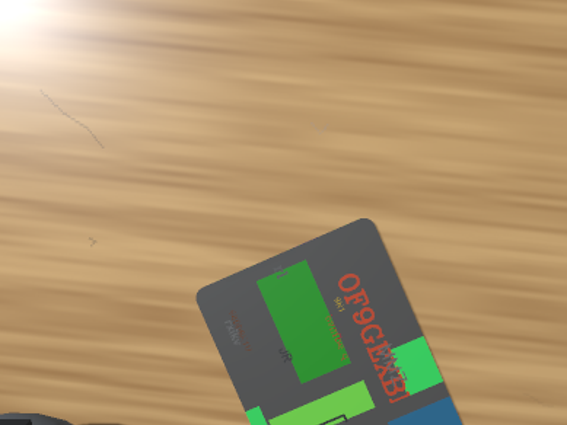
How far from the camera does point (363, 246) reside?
0.596 feet

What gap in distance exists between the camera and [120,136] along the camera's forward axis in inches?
7.44

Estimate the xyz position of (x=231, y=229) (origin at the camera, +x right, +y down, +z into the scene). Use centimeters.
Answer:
(-1.5, 0.5, 18.6)

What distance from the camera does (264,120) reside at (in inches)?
7.28

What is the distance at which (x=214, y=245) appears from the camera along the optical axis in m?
0.187

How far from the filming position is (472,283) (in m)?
0.180

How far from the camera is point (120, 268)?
0.621 ft

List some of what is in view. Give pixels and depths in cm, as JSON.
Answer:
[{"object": "card", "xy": [343, 393], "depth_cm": 18.3}]

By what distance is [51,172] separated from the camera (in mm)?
191

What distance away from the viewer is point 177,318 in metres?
0.188

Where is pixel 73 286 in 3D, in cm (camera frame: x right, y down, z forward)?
(-5.9, 2.1, 19.1)
